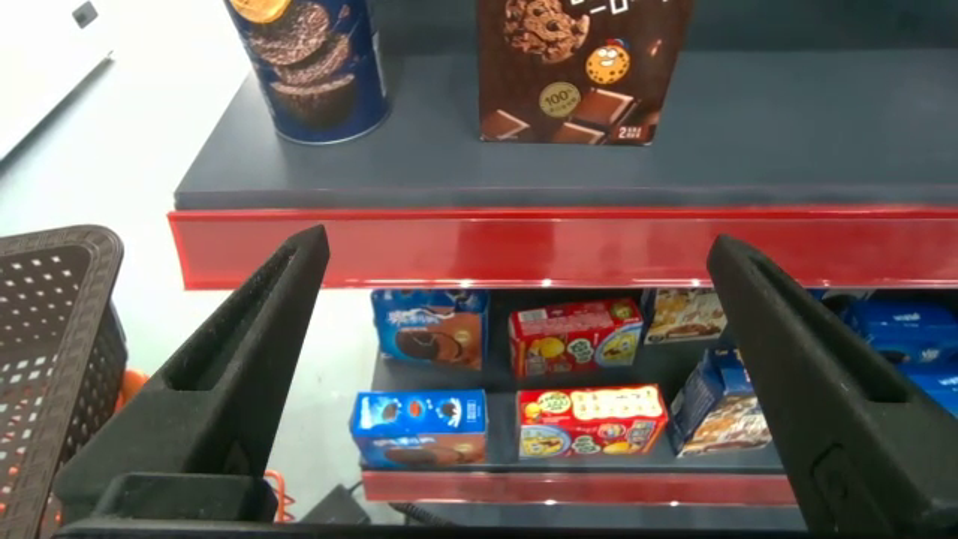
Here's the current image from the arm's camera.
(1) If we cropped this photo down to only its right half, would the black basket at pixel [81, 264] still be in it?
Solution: no
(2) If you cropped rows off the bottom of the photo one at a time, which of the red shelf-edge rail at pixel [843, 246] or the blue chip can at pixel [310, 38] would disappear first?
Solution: the red shelf-edge rail
